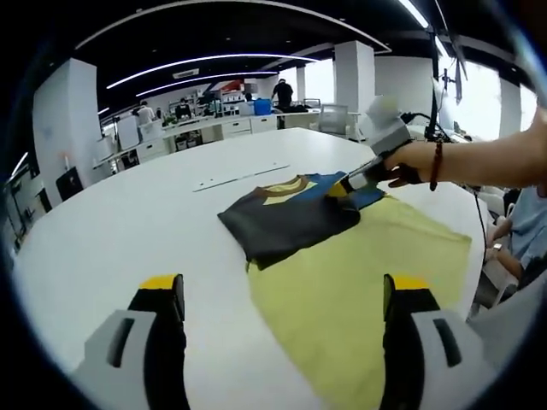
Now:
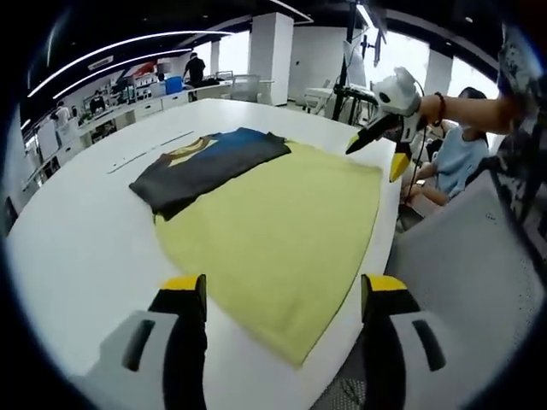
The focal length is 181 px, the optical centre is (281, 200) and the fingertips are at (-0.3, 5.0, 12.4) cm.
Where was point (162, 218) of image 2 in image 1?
[256, 266]
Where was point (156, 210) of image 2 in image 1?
[251, 256]
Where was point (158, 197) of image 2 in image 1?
[253, 241]
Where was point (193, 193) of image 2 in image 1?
[293, 246]
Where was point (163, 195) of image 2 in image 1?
[259, 239]
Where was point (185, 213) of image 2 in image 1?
[281, 266]
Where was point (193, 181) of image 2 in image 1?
[293, 231]
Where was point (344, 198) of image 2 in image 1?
[435, 273]
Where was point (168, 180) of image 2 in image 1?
[264, 222]
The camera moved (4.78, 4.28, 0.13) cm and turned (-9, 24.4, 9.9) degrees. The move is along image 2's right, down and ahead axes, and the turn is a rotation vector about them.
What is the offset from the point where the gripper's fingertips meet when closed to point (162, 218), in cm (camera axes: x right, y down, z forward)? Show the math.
Same point in image 1: (256, 266)
Lens distortion: large, but it mostly cancels out here
Without the rotation = (256, 266) rotated by (9, -24.4, -9.9) degrees = (182, 253)
Parallax in y = 253 - 218 = 35 px
Pixels from centre = 253 - 200 = 53 px
Depth = (focal length * move down - pixels from centre * move ahead) / parallax = (181 * 4.28 - 53 * 0.13) / 35 = (774.68 - 6.89) / 35 = 767.79 / 35 = 21.9 cm
Right of the camera ≈ -17.1 cm
Down from the camera ≈ 2.6 cm
Offset = (right, down, depth) - fingertips = (-17.1, 2.6, 21.9) - (-0.3, 5.0, 12.4) = (-16.8, -2.4, 9.5) cm
Between the fingers? no
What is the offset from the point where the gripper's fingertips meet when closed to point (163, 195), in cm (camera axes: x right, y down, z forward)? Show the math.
Same point in image 1: (259, 239)
Lens distortion: too large to triangulate
Estimated depth ≈ 23.6 cm
Right of the camera ≈ -18.2 cm
Down from the camera ≈ -0.8 cm
Offset = (right, down, depth) - fingertips = (-18.2, -0.8, 23.6) - (-0.3, 5.0, 12.4) = (-17.9, -5.8, 11.2) cm
Between the fingers? no
